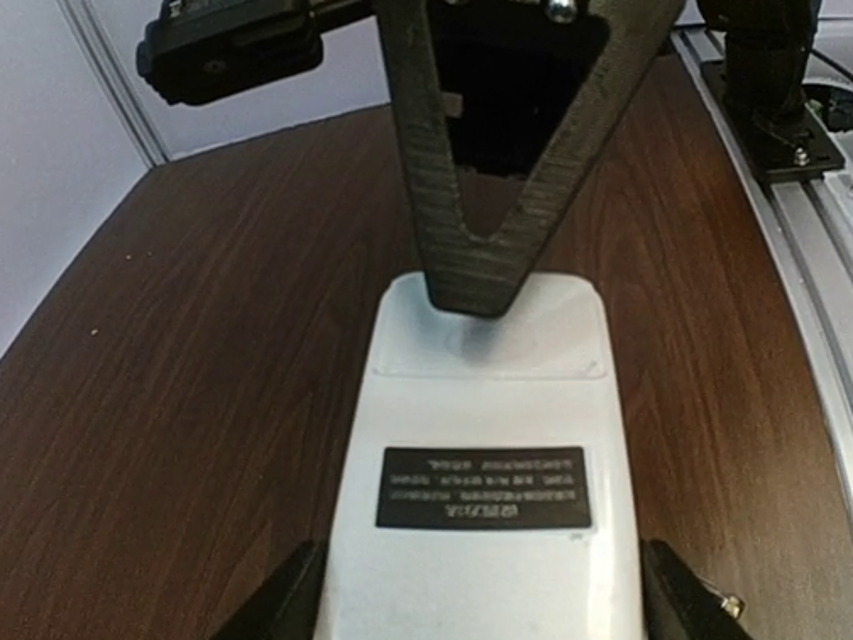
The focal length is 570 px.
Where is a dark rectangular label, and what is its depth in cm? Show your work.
Position in the image: (434, 488)
Edges: (379, 490), (586, 488)
Size in pixels = sqrt((586 - 379)^2 + (490 - 488)^2) = 207 px
Real size ≈ 3.6 cm
Distance = focal length * real size / size in pixels = 570 * 3.6 / 207 = 9.9 cm
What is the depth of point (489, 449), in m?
0.10
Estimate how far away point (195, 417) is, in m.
0.33
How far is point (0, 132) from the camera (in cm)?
50.2
